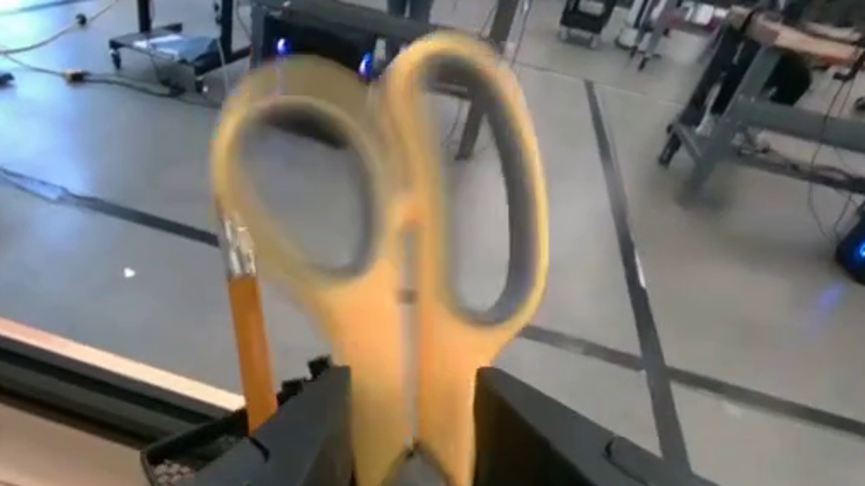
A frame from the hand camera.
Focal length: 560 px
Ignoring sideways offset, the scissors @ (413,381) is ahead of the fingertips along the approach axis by 0.006 metres.
